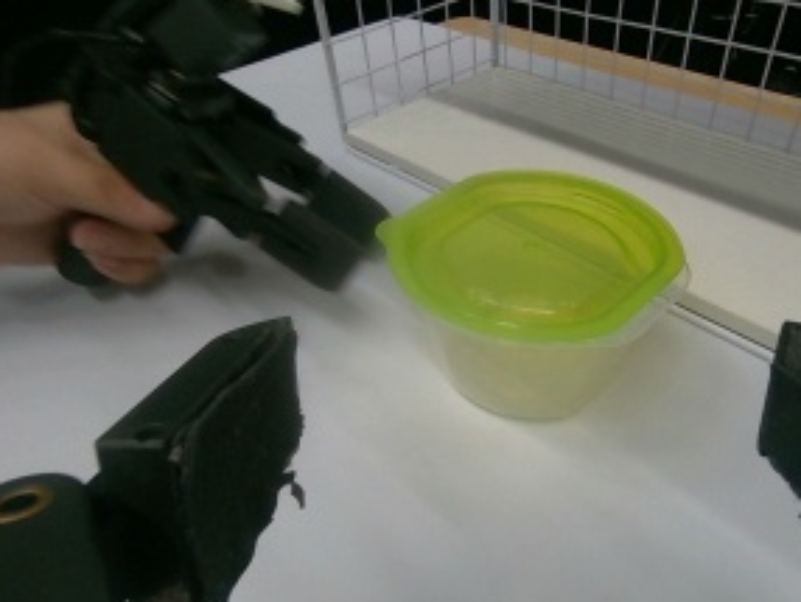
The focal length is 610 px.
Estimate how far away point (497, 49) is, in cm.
48.4
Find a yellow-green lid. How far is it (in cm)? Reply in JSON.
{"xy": [533, 253], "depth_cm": 23.1}
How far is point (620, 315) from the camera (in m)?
0.20
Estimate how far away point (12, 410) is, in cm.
26.0
